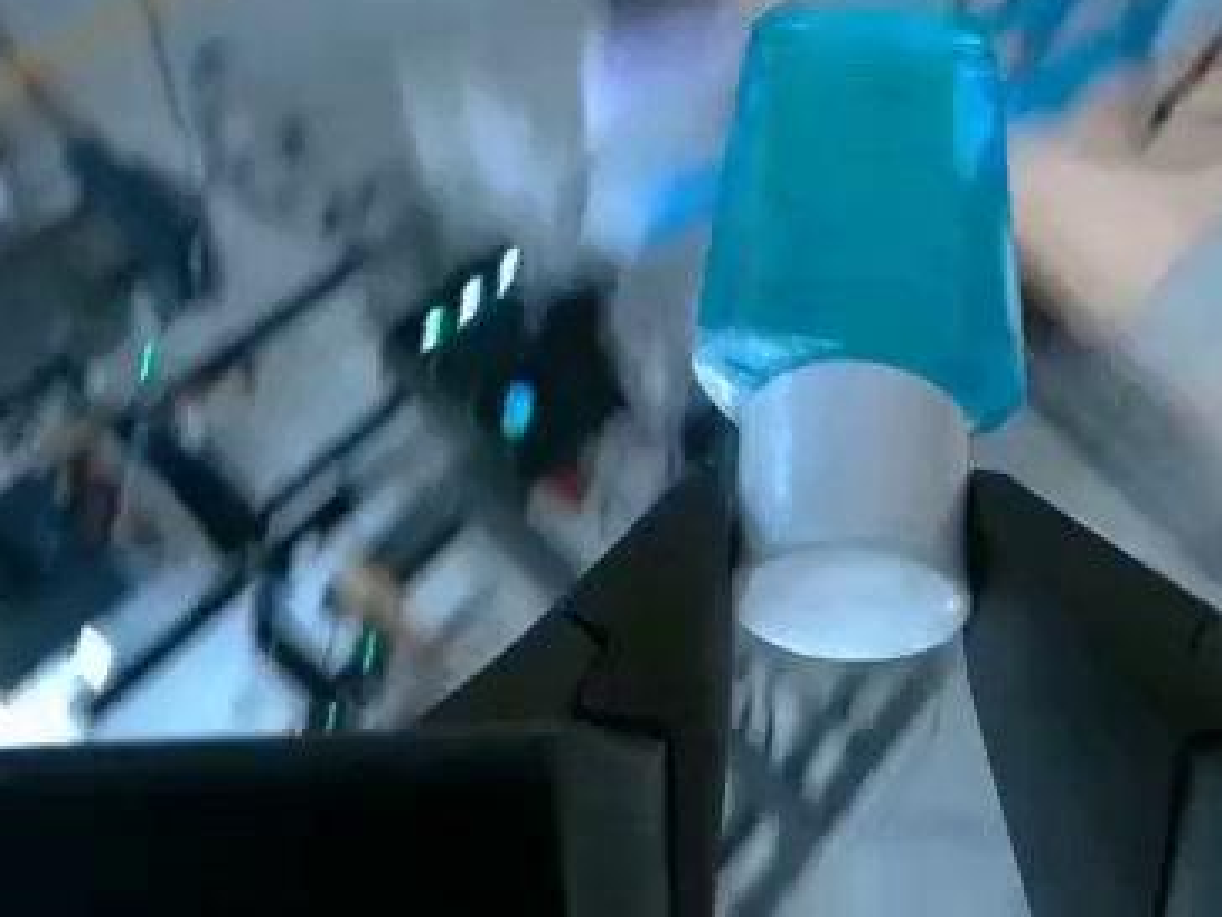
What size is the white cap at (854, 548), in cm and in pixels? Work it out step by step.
Actual span ≈ 2.7 cm
Endpoints: (854, 361), (854, 660)
Span in the image = 660 − 361 = 299 px
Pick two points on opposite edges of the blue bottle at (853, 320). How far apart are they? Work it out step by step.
Actual span ≈ 3.4 cm
Endpoints: (699, 320), (1018, 320)
Span in the image = 1018 − 699 = 319 px
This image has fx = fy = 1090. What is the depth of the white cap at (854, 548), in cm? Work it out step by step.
Distance = focal length × actual span / span in the image = 1090 × 2.7 / 299 = 9.8 cm
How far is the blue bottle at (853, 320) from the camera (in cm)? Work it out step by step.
Distance = focal length × actual span / span in the image = 1090 × 3.4 / 319 = 11.6 cm
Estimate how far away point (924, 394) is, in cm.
10.0
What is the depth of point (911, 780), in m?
3.231
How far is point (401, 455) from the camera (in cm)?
298.9
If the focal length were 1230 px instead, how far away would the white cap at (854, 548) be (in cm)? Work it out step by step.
Distance = focal length × actual span / span in the image = 1230 × 2.7 / 299 = 11.1 cm
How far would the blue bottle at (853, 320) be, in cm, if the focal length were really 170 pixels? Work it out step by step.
Distance = focal length × actual span / span in the image = 170 × 3.4 / 319 = 1.8 cm
